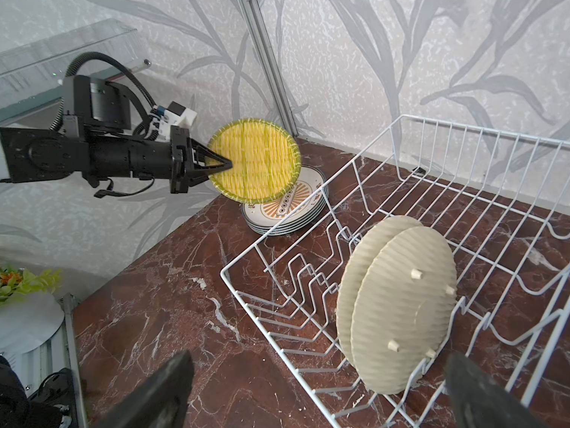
Would you say the pale textured plate @ (x=404, y=306) is left or right of the gripper? Answer in JSON.
Answer:
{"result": "right"}
Tell me whether the jaws would still fall short of the pale textured plate @ (x=404, y=306) once pushed 30 cm along their axis. Answer in JSON.
Answer:
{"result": false}
